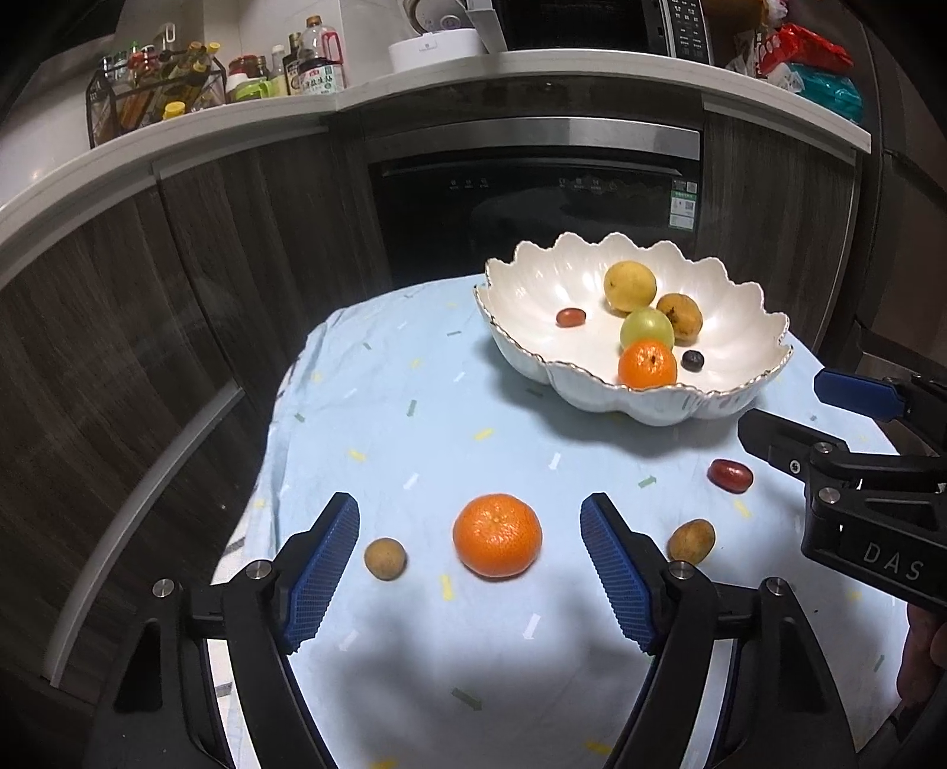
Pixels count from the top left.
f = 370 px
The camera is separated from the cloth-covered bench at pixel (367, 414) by 0.281 m.
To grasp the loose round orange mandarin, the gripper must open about 0.045 m.
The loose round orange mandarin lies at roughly 0.166 m from the camera.
